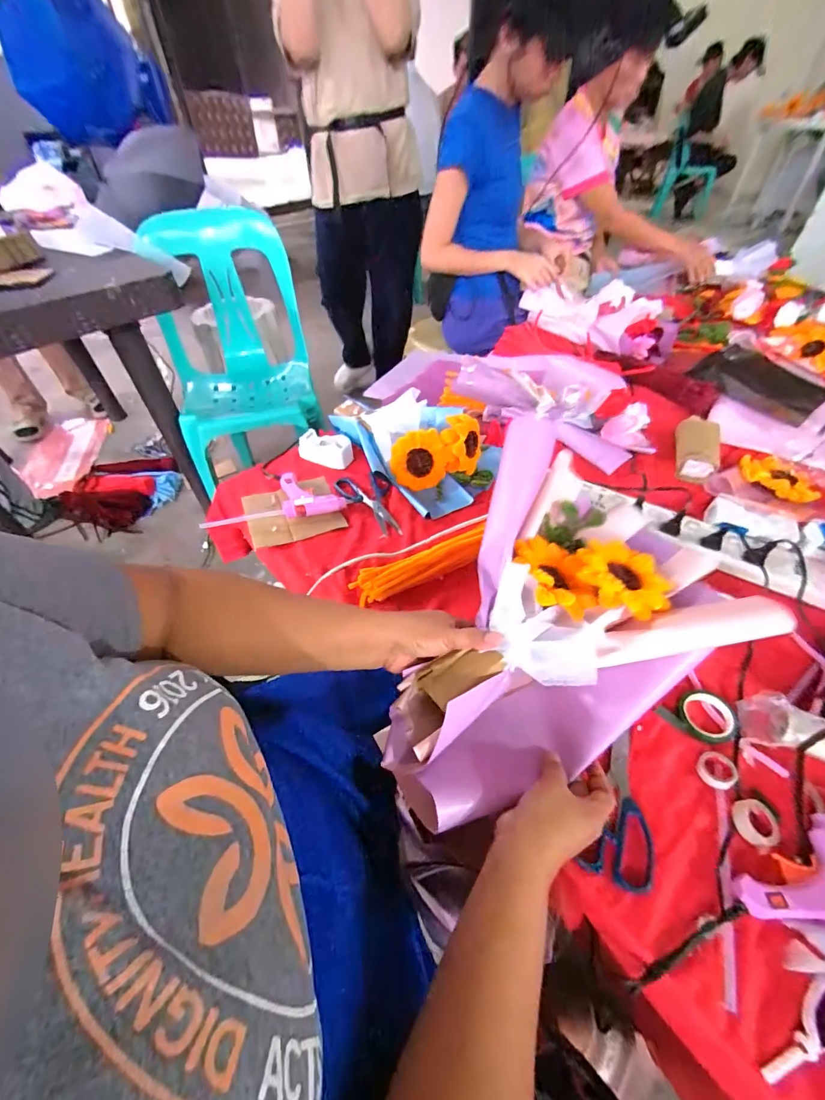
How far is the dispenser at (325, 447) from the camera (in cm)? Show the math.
Edge pixels: (297, 445), (353, 455)
True size ≈ 11.1 cm
Size in the image = √((353 − 297)² + (455 − 445)²) = 57 px
Focal length ≈ 410 px
Distance from the camera = focal length × true size / size in the image = 410 × 11.1 / 57 = 79.8 cm
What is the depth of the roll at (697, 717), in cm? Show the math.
Edge pixels: (662, 705), (730, 741)
True size ≈ 8.8 cm
Size in the image = √((730 − 662)² + (741 − 705)²) = 77 px
Distance from the camera = focal length × true size / size in the image = 410 × 8.8 / 77 = 46.9 cm
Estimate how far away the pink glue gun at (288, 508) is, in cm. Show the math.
Edge pixels: (202, 523), (346, 507)
True size ≈ 25.0 cm
Size in the image = √((346 − 202)² + (523 − 507)²) = 145 px
Distance from the camera = focal length × true size / size in the image = 410 × 25.0 / 145 = 70.7 cm
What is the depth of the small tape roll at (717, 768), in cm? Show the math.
Edge pixels: (696, 771), (737, 771)
True size ≈ 4.4 cm
Size in the image = 737 − 696 = 41 px
Distance from the camera = focal length × true size / size in the image = 410 × 4.4 / 41 = 44.0 cm
